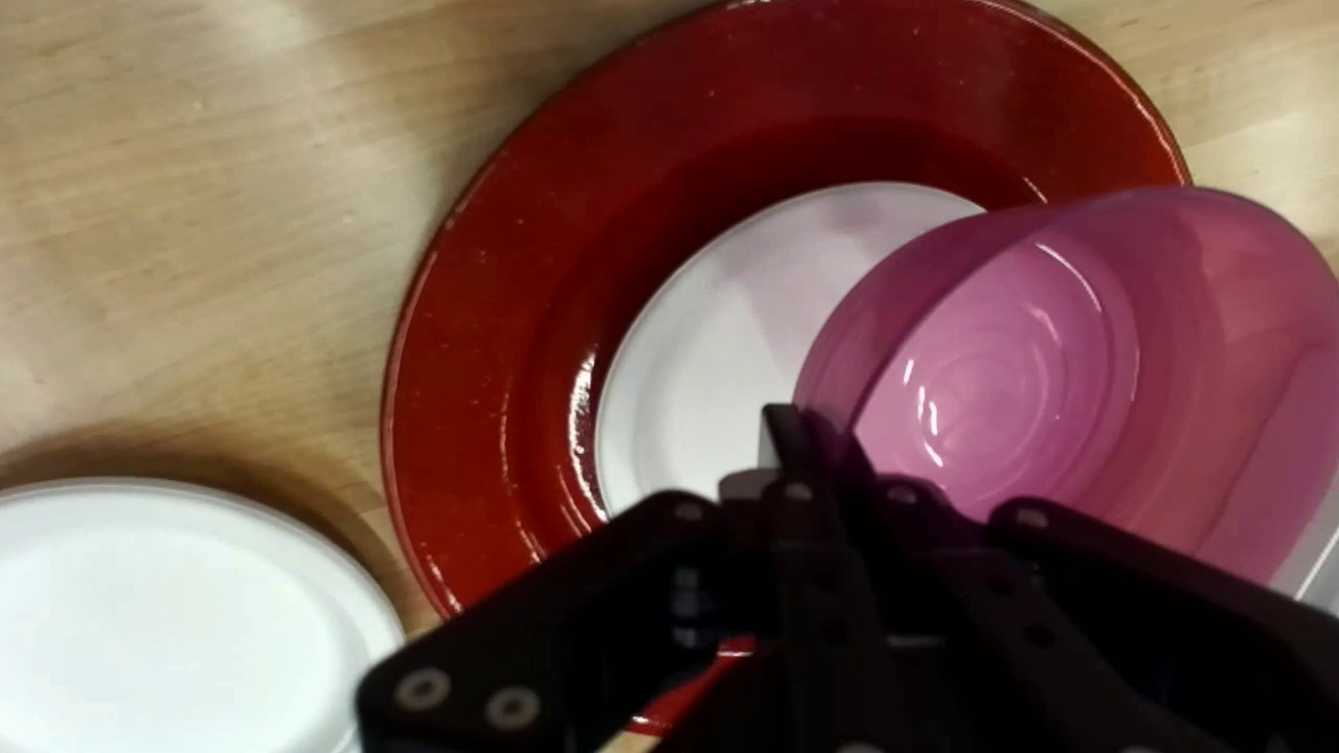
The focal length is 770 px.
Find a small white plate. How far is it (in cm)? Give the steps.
Position in the image: (713, 348)
Edge pixels: (601, 496), (879, 183)
Apparent span = sqrt((879 - 601)^2 + (496 - 183)^2) = 419 px
Real span ≈ 12.0 cm
Distance = focal length * real span / apparent span = 770 * 12.0 / 419 = 22.1 cm
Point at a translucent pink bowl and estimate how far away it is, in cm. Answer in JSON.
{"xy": [1075, 357], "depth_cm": 18.8}
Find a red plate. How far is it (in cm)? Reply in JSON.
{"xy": [788, 97], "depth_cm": 19.5}
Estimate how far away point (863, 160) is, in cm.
21.3
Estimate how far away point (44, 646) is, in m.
0.230
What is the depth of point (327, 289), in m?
0.209
